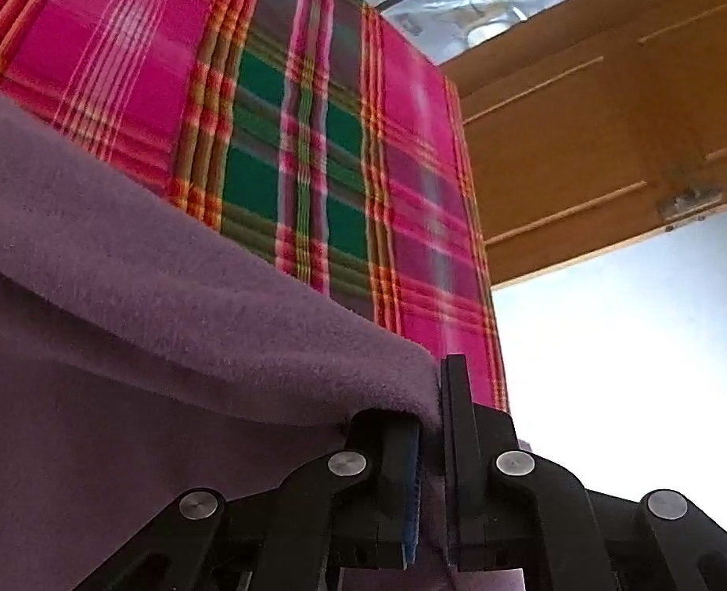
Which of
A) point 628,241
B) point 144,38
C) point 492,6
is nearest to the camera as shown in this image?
point 144,38

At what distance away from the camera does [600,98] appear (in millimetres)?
1287

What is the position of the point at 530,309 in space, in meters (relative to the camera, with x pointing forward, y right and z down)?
(1.539, 0.550, 0.053)

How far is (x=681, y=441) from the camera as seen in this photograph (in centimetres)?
113.4

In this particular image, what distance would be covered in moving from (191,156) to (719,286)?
1.41m

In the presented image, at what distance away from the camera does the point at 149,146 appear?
8.22 inches

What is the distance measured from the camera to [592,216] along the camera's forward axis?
47.22 inches

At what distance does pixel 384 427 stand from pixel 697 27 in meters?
1.64

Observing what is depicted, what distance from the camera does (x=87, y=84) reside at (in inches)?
7.29

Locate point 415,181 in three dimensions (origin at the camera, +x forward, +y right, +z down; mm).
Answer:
(388, 42, -94)

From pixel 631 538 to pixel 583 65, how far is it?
1.69 metres

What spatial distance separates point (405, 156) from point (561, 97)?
1310 mm

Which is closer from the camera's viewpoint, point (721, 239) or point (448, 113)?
point (448, 113)

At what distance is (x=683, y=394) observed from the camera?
1.15 m

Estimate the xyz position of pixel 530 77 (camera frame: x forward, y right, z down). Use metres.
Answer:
(1.525, 0.586, -0.776)

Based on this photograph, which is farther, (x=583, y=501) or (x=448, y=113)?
(x=448, y=113)

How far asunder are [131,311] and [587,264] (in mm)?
1516

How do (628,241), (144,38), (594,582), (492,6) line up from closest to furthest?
1. (594,582)
2. (144,38)
3. (628,241)
4. (492,6)

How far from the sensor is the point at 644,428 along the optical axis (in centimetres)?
121.5

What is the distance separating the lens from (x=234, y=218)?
0.787 ft

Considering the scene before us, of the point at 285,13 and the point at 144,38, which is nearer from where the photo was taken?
the point at 144,38

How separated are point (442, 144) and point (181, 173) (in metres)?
0.29

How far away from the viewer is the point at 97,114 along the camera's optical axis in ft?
0.62
